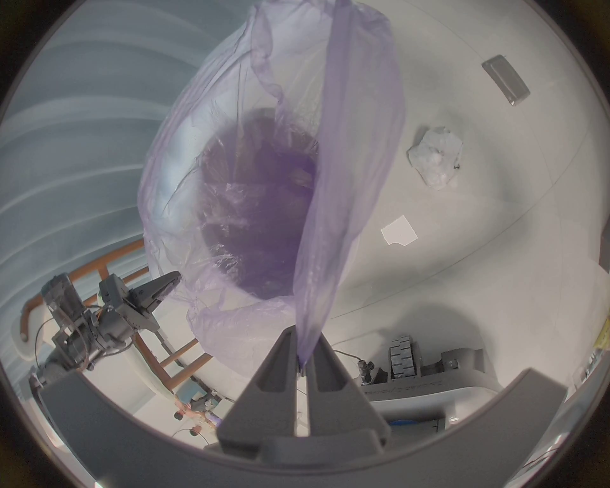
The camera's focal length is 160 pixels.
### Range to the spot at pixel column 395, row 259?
Around 347 millimeters

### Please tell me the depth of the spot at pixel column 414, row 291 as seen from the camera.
Around 349 millimeters

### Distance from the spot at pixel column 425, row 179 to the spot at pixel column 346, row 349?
Around 556 millimeters

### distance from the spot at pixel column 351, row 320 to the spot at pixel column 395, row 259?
Around 232 millimeters

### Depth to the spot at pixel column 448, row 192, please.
Around 255 millimeters

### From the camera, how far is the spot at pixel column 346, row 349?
Around 507 millimeters

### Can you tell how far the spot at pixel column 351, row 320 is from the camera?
Around 458 millimeters

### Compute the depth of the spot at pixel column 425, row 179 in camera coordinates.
Around 257 millimeters

